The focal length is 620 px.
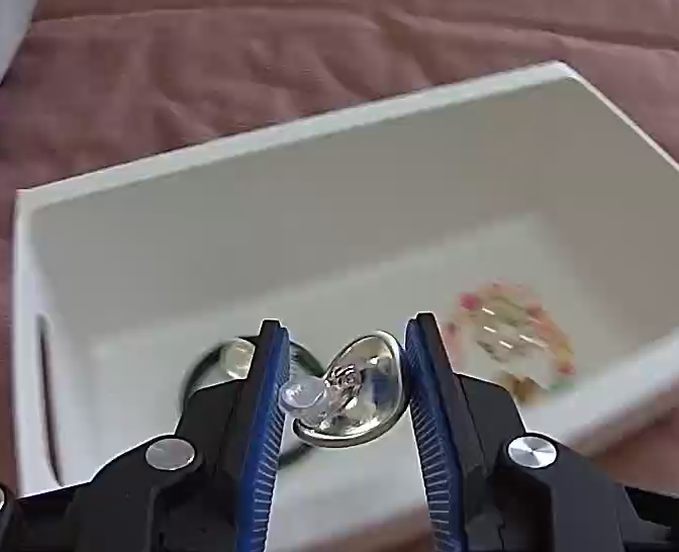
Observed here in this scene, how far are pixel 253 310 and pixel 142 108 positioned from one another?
187 mm

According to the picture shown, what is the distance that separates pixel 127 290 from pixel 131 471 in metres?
0.23

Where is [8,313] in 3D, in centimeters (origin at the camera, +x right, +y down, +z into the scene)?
(-18.8, 2.7, 31.8)

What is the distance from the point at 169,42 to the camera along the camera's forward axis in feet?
1.49

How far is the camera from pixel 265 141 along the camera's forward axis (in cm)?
27.2

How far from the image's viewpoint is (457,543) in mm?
73

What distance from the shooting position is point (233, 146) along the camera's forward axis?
270mm

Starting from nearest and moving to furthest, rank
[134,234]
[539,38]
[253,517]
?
[253,517] < [134,234] < [539,38]

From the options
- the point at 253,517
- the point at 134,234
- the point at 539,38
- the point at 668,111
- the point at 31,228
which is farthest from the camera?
the point at 539,38

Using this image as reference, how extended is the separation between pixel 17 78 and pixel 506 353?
1.398 feet

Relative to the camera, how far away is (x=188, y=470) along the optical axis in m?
0.08

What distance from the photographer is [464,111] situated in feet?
0.96

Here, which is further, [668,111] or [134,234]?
[668,111]

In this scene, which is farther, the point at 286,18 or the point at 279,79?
the point at 286,18

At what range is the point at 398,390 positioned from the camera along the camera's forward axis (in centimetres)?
11.4

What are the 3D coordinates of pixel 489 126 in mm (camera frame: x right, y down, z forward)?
(77, -75, 305)

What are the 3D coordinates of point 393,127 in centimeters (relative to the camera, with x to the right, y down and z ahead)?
(2.6, -6.9, 28.5)

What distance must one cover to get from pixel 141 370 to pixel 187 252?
69 millimetres

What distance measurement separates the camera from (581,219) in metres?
0.33

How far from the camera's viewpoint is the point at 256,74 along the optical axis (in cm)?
43.0

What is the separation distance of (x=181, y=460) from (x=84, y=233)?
21.2 centimetres

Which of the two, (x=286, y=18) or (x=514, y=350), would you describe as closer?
(x=514, y=350)

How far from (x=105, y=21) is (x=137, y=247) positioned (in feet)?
0.99
